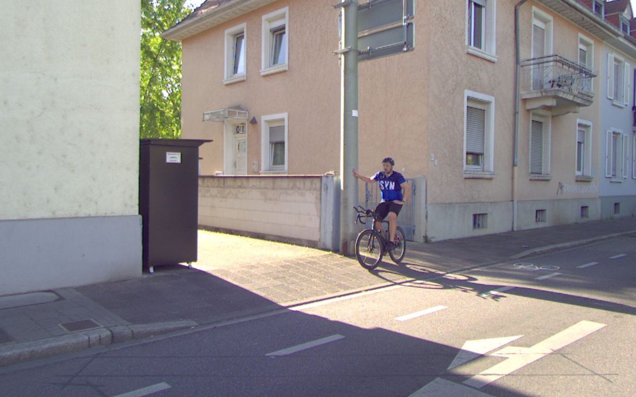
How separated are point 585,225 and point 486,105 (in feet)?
20.2

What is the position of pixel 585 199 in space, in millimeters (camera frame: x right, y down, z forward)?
(10020, 26, 20123)

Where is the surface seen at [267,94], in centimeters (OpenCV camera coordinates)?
(-172, -337, 1653)

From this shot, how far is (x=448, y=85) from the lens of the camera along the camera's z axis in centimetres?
1298

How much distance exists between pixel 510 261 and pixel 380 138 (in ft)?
15.1

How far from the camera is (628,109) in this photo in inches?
946

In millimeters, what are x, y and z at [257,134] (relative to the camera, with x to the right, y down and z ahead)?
(-2117, -2136, 16962)

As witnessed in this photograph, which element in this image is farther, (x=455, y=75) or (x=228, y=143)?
(x=228, y=143)

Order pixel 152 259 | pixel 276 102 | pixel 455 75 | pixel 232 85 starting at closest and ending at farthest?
1. pixel 152 259
2. pixel 455 75
3. pixel 276 102
4. pixel 232 85

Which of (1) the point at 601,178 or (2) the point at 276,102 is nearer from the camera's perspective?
(2) the point at 276,102

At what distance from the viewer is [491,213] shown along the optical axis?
14.7 metres

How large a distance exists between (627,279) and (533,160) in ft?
28.5

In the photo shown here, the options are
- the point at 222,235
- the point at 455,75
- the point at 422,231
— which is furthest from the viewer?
the point at 455,75

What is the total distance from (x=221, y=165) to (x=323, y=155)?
524cm

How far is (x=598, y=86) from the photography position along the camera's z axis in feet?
69.0

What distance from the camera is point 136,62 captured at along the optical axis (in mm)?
6901

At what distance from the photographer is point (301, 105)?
15404 mm

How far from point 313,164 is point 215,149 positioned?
526cm

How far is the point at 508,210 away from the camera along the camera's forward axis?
609 inches

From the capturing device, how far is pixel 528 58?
16305 millimetres

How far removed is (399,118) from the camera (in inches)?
513

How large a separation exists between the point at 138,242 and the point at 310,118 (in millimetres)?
9077

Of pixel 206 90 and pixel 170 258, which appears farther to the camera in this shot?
pixel 206 90
